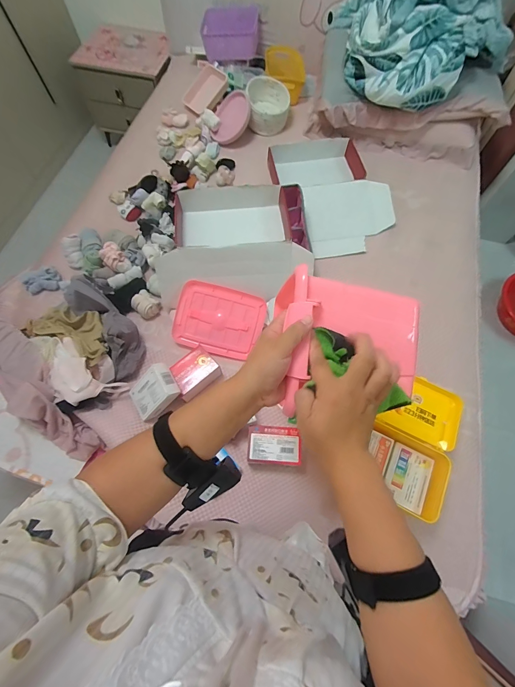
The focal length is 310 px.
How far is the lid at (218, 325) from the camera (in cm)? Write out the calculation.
Endpoints: (175, 309), (261, 332)
Physical span: about 27.3 cm
Span in pixels = sqrt((261 - 175)^2 + (332 - 309)^2) = 89 px
Depth = focal length * physical span / span in pixels = 310 * 27.3 / 89 = 95.1 cm
